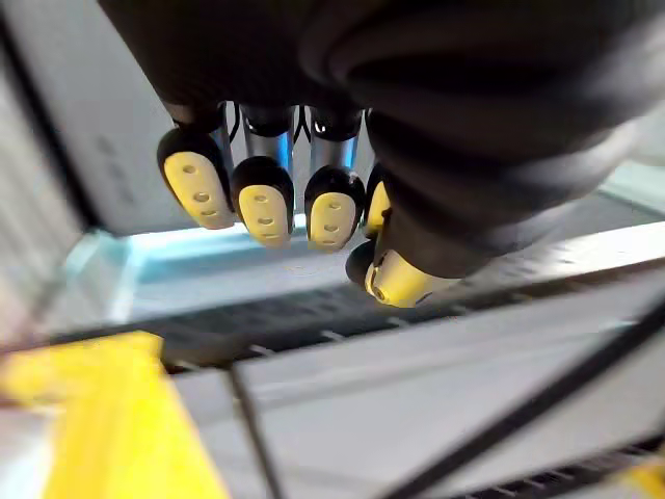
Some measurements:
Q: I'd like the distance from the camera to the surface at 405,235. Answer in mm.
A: ~79 millimetres
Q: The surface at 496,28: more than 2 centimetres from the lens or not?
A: yes
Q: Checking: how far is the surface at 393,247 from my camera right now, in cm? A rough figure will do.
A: ~9 centimetres
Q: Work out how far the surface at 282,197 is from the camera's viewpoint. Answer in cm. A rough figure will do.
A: ~11 centimetres
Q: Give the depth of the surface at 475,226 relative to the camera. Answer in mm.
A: ~63 millimetres
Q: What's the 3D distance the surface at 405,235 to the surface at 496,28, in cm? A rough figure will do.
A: ~5 centimetres
